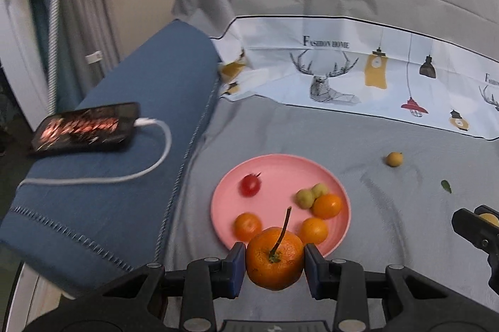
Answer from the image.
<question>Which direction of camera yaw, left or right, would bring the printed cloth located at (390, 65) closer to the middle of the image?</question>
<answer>Right</answer>
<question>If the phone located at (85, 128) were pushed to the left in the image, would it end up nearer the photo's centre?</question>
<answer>No</answer>
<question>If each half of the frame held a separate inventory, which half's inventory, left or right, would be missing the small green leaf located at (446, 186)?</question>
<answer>Left</answer>
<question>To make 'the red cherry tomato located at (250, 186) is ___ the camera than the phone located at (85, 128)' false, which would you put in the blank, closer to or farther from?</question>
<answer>Closer to</answer>
